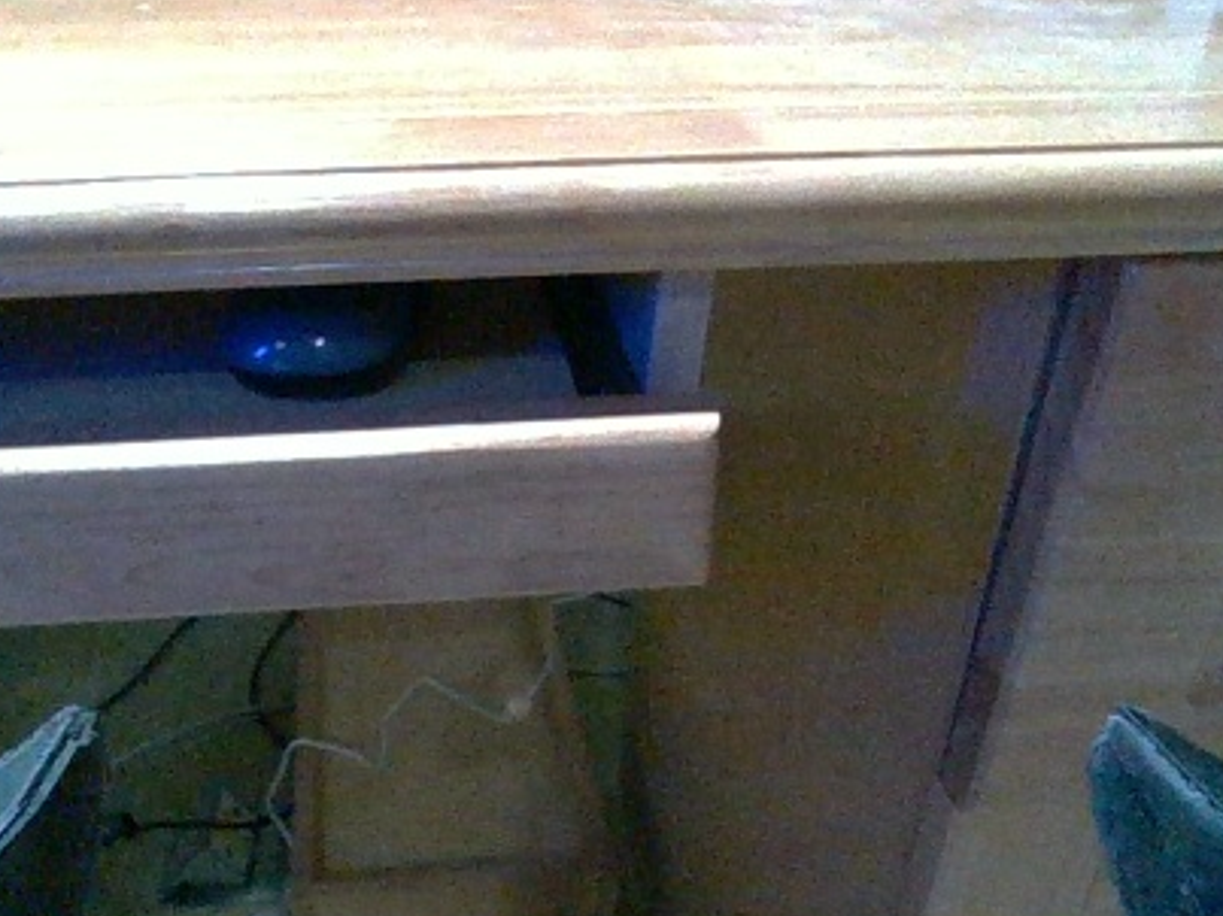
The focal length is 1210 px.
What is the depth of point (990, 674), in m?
0.39
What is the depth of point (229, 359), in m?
0.31
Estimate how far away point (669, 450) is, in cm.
29.3
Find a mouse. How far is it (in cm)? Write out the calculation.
Pixel: (329, 341)
Opposite edges: (220, 342), (408, 342)
Size in pixels = 408 - 220 = 188 px
Real size ~ 4.7 cm
Depth = focal length * real size / size in pixels = 1210 * 4.7 / 188 = 30.2 cm
